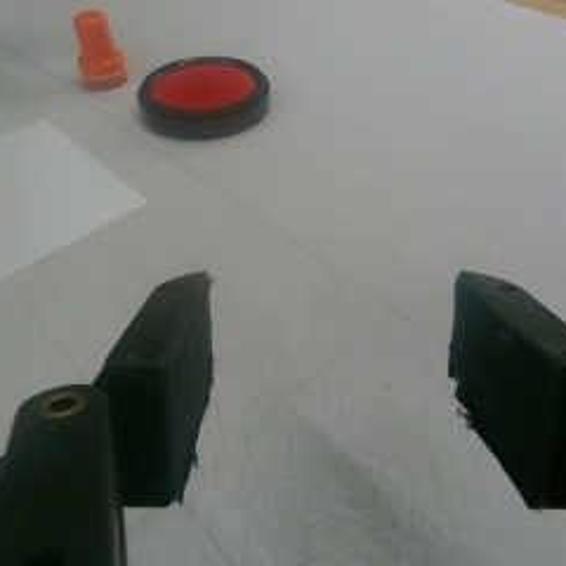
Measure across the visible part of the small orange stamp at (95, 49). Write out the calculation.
Physical size ~ 2.0 cm
Opposite edges: (81, 51), (119, 47)
Size in the image = sqrt((119 - 81)**2 + (51 - 47)**2) = 38 px
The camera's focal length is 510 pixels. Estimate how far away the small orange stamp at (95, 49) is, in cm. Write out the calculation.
Distance from the camera = focal length * physical size / size in the image = 510 * 2.0 / 38 = 26.8 cm
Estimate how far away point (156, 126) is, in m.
0.26
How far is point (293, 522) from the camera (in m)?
0.13
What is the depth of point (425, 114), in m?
0.27
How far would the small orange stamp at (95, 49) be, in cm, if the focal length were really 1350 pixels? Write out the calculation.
Distance from the camera = focal length * physical size / size in the image = 1350 * 2.0 / 38 = 71.1 cm
